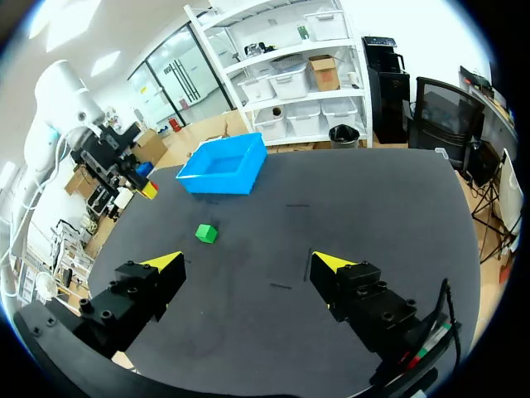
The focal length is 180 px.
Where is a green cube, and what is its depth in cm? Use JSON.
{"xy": [205, 235], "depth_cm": 34.4}
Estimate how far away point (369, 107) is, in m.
1.03
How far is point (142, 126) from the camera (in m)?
3.57
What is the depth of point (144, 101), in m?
3.54
